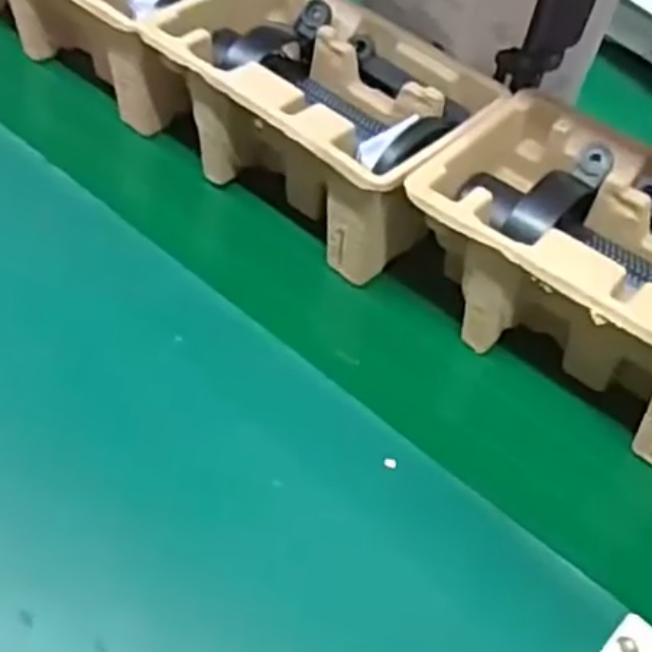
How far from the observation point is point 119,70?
672 millimetres

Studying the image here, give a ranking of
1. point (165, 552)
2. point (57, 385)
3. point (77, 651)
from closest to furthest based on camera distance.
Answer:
1. point (77, 651)
2. point (165, 552)
3. point (57, 385)

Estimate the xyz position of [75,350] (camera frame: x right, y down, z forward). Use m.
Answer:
(-0.154, 0.015, 0.559)

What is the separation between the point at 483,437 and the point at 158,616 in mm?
225

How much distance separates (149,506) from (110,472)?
0.104 feet

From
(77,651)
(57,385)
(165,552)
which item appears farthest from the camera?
(57,385)

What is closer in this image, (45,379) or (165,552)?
(165,552)

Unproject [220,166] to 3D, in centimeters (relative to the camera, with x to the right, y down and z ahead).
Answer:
(-7.6, -11.5, 64.3)

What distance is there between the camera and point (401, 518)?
1.611 ft

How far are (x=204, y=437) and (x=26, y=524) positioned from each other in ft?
0.342

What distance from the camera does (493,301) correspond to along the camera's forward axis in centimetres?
53.3

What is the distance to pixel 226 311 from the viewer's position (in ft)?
1.895

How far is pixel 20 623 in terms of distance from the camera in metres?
0.439

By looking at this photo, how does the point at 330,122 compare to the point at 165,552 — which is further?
the point at 330,122

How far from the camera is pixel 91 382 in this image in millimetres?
545

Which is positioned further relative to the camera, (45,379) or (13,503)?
(45,379)

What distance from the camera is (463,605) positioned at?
46.3cm

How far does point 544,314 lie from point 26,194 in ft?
1.198

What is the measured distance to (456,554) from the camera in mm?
479

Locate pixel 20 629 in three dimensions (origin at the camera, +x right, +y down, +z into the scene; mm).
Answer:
(-144, 143, 437)

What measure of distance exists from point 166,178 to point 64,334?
188 mm

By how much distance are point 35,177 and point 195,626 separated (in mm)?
348

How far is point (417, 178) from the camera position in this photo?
0.519m
